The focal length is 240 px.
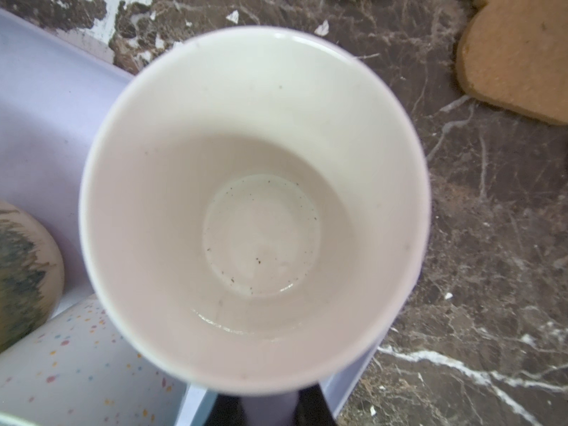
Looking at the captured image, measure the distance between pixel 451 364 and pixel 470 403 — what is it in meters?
0.036

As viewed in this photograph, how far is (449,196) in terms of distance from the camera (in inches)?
6.39

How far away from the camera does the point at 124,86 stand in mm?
134

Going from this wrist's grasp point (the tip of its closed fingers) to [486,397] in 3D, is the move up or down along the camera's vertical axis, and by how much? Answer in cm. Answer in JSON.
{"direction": "down", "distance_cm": 7.9}

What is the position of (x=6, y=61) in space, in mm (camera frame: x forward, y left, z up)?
(132, 167, 86)

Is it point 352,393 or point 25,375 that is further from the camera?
point 352,393

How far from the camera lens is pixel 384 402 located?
18.8 centimetres

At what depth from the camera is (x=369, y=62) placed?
0.478 feet

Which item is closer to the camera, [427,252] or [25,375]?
[25,375]

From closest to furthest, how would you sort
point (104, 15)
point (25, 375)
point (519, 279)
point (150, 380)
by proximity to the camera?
point (25, 375) → point (150, 380) → point (104, 15) → point (519, 279)

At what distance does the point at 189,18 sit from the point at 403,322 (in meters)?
0.232

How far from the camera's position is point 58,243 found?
0.154 metres

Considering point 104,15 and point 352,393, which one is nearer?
point 104,15

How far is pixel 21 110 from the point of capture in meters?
0.137

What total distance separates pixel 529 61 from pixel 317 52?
0.505ft

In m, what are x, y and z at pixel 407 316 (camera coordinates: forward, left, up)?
(0.176, -0.086, -0.069)

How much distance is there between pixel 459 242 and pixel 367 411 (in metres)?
0.137

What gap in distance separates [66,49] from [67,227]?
0.102 m

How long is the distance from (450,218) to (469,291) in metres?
0.052

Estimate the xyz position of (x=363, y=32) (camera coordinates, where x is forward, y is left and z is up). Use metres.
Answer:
(0.143, -0.046, 0.098)

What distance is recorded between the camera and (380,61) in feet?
0.479

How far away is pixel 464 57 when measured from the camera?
0.468 feet

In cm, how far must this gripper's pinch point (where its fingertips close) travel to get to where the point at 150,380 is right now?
5.6

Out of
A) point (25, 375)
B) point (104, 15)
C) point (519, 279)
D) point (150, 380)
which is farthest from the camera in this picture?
point (519, 279)

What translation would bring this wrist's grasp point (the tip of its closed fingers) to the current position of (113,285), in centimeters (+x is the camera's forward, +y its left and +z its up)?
(-4.0, 3.3, 3.4)

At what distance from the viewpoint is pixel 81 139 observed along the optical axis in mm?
142

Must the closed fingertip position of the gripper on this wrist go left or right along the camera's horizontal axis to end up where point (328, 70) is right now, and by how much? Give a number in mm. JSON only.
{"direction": "right", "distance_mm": 20}
